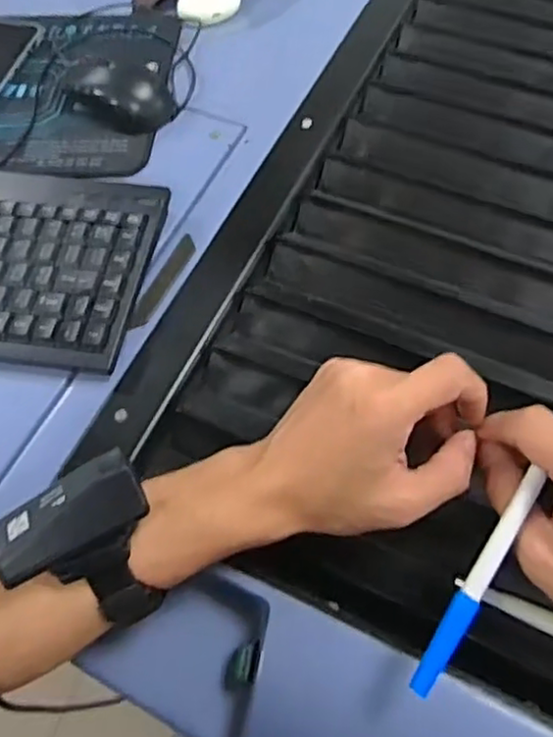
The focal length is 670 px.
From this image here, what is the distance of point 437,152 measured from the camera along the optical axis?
0.519 meters

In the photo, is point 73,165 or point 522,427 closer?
point 522,427

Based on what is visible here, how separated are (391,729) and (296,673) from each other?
5.3 centimetres

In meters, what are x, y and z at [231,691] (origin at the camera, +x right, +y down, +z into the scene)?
(-0.024, 0.175, 0.396)

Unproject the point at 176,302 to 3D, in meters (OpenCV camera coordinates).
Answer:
(-0.069, -0.048, 0.466)

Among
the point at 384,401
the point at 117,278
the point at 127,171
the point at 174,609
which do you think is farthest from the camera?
the point at 127,171

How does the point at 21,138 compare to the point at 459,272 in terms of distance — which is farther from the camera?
the point at 21,138

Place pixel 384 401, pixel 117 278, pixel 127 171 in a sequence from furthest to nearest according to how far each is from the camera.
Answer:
pixel 127 171 → pixel 117 278 → pixel 384 401

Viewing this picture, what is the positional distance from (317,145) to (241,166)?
0.064m

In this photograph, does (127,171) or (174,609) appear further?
(127,171)

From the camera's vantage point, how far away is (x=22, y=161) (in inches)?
21.21

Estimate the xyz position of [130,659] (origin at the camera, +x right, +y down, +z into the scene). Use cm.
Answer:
(-8.0, 15.9, 39.9)

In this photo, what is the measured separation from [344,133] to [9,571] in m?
0.395

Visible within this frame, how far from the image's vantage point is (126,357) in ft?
1.466

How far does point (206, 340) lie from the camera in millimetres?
457

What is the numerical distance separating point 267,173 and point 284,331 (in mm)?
137

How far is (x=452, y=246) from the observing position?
18.98 inches

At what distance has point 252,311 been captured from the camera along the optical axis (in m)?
0.469

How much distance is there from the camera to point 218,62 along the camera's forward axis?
57.2 cm

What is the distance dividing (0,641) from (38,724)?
3.388ft

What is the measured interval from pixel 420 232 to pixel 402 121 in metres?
0.115

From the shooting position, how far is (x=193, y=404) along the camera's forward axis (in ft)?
1.436

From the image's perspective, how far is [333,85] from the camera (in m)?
0.549
